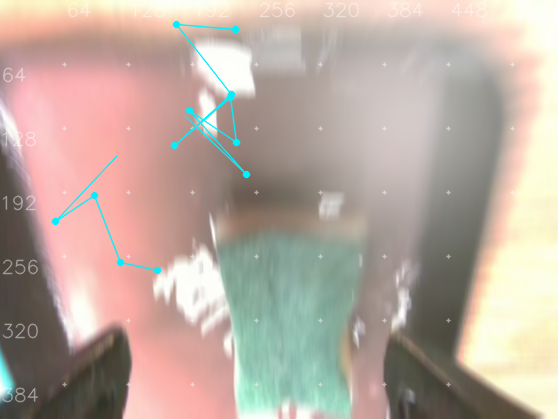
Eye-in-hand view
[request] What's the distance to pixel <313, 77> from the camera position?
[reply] It's about 143mm away.
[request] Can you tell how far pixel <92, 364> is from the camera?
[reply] Somewhere near 72mm.
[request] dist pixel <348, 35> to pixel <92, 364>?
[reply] I get 130mm.
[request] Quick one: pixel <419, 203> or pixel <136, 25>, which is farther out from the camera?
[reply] Looks like pixel <419, 203>.
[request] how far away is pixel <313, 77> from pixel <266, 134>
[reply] The distance is about 28mm.
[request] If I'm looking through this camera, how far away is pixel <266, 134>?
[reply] Roughly 152mm.
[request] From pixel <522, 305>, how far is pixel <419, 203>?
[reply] roughly 76mm
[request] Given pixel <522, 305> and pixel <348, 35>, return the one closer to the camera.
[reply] Pixel <348, 35> sits closer.
